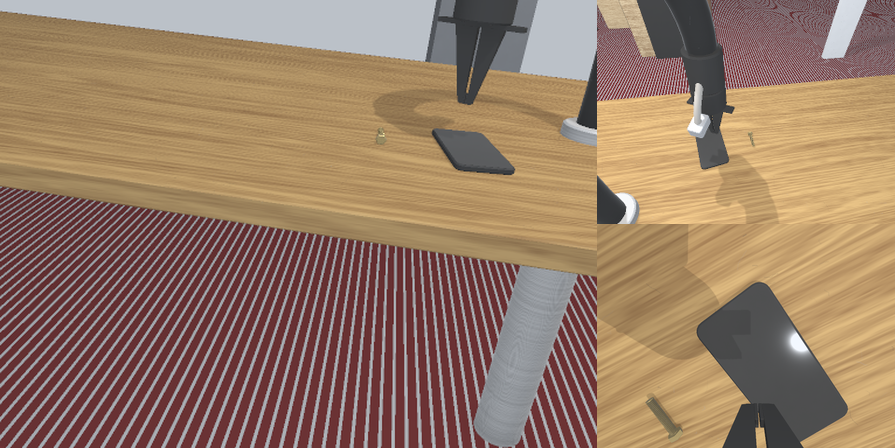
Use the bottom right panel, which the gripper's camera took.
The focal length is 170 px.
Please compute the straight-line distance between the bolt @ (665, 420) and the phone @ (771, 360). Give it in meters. 0.116 m
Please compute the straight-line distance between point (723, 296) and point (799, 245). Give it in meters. 0.075 m
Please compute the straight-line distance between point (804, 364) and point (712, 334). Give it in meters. 0.085 m
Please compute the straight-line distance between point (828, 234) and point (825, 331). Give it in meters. 0.078 m
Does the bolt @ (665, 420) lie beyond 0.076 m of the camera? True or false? true
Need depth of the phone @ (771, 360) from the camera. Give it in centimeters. Roughly 14.8 cm.
